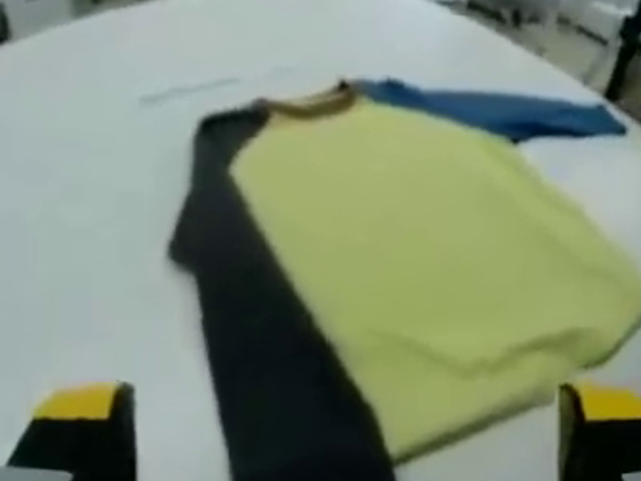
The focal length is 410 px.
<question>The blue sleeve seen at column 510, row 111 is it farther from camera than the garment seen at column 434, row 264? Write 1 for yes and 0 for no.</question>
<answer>1</answer>
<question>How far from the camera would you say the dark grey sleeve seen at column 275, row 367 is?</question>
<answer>~23.7 cm</answer>
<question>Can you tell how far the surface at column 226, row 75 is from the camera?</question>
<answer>~52.4 cm</answer>
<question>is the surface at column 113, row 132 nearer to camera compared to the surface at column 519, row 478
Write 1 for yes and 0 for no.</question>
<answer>0</answer>
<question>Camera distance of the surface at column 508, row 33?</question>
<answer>~294.6 cm</answer>
